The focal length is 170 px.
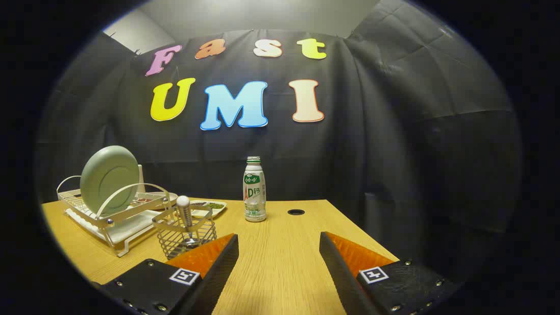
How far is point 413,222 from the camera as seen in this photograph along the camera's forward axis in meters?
0.44

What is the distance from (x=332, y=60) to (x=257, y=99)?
562mm

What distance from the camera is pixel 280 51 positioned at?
2.701ft

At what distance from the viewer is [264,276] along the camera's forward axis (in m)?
0.17

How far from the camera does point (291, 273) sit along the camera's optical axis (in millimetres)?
177

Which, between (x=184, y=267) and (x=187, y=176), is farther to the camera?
(x=187, y=176)

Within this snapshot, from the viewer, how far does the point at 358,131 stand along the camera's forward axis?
0.76 m

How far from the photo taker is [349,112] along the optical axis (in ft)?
2.55

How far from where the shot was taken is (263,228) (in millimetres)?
365

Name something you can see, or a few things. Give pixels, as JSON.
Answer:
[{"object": "plate", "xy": [110, 179]}, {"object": "dish rack", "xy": [103, 219]}, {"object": "wire basket", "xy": [186, 232]}]

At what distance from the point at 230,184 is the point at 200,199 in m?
0.17

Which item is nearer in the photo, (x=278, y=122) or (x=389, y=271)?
(x=389, y=271)

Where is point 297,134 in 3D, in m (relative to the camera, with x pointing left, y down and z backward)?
(-0.082, -0.126, -0.784)

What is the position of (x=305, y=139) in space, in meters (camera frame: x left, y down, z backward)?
(-0.118, -0.101, -0.782)

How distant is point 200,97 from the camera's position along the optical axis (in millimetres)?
769

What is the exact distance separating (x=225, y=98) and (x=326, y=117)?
1.706 feet

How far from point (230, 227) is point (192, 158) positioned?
1.748ft

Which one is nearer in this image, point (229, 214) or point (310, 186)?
point (229, 214)
